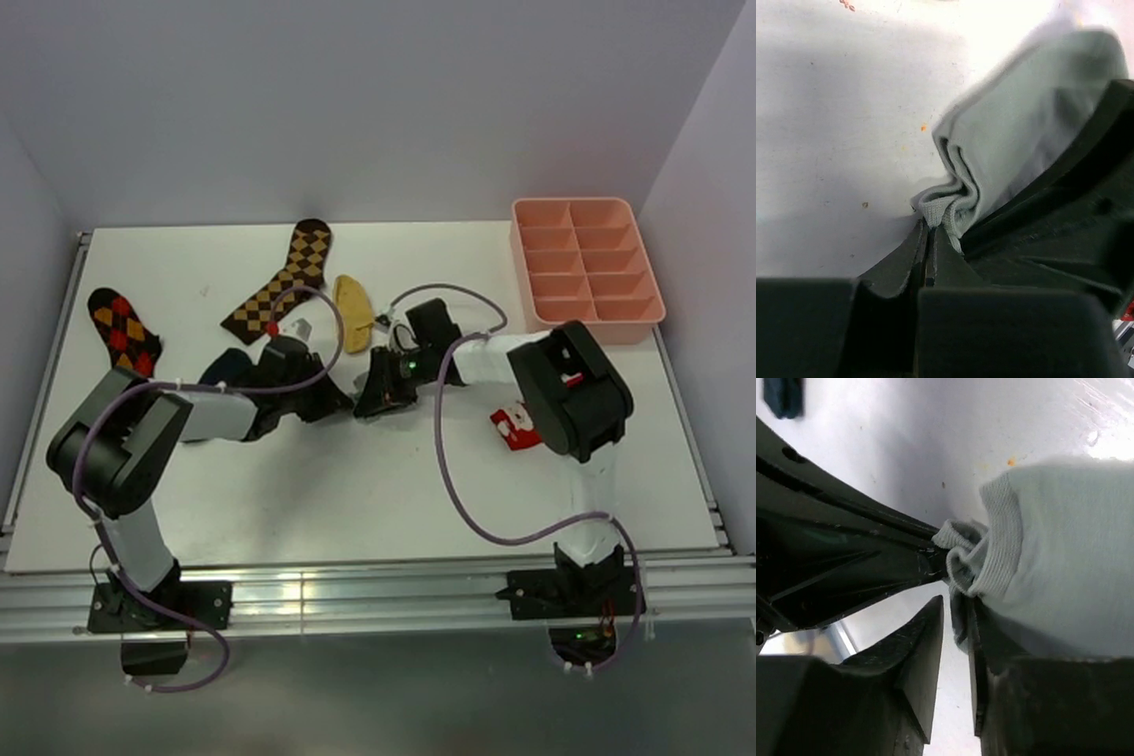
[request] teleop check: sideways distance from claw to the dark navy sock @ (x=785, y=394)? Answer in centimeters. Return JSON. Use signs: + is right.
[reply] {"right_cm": -14.8}
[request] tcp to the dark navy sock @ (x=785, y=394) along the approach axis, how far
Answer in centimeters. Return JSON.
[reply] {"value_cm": 19.2}
